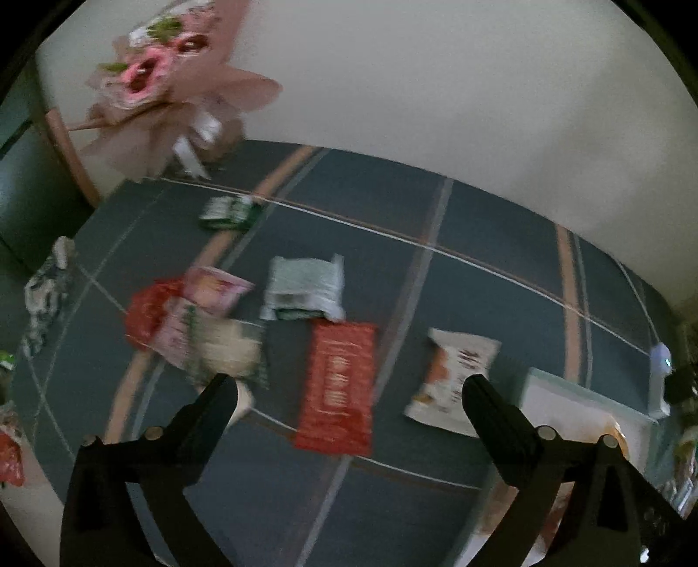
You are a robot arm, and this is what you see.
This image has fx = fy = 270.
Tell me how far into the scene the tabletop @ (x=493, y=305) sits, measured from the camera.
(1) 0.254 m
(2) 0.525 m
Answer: (1)
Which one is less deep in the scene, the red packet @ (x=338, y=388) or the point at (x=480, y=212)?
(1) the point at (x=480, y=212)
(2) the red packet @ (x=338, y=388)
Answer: (2)
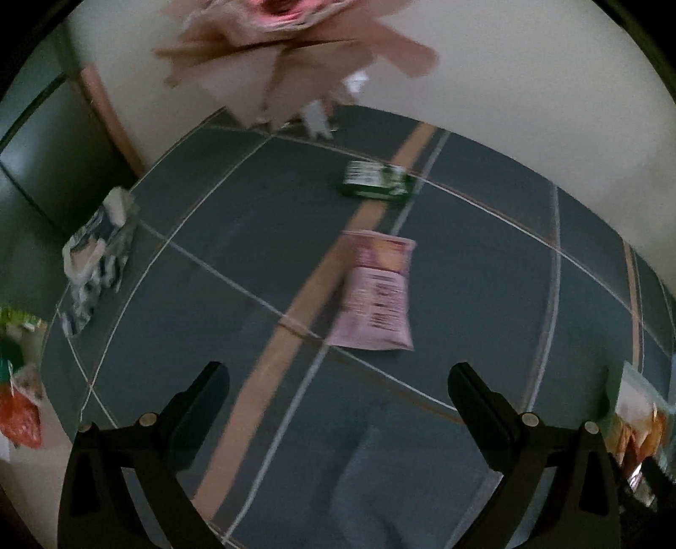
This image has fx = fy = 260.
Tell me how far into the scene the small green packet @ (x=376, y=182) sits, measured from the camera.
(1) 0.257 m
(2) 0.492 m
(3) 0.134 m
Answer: (1)
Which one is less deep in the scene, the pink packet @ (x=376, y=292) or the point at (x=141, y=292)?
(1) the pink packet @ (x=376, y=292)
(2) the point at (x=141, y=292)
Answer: (1)
